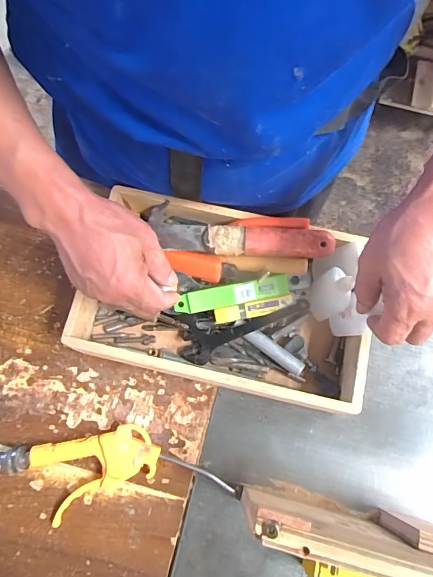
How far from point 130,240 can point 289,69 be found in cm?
18.4

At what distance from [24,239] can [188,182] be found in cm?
28.0

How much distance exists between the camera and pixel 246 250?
0.435 meters

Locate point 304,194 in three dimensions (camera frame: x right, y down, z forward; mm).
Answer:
(105, -112, 468)

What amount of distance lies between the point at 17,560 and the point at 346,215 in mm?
1401

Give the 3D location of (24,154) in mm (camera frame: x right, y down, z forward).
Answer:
(-152, -106, 312)

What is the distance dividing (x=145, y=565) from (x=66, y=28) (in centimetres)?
49.0

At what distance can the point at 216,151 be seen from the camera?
0.310m

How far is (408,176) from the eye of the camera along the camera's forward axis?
156.3 centimetres

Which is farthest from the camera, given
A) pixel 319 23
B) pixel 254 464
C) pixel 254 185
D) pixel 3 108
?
pixel 254 464

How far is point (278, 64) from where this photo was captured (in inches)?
9.13

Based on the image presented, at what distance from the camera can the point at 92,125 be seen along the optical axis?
0.377 meters

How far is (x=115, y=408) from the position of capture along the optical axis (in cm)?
46.1

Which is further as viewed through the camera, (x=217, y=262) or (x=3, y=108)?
(x=217, y=262)

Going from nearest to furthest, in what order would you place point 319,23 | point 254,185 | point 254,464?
point 319,23 → point 254,185 → point 254,464

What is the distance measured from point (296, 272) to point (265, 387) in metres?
0.133

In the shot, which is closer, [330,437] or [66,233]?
[66,233]

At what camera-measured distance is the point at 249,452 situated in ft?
1.471

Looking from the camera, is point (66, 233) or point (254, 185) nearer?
point (66, 233)

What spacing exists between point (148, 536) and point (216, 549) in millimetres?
76

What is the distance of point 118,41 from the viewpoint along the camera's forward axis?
0.786 ft

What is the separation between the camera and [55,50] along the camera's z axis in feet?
0.964

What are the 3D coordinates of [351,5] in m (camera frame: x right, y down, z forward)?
(0.071, -0.149, 0.210)
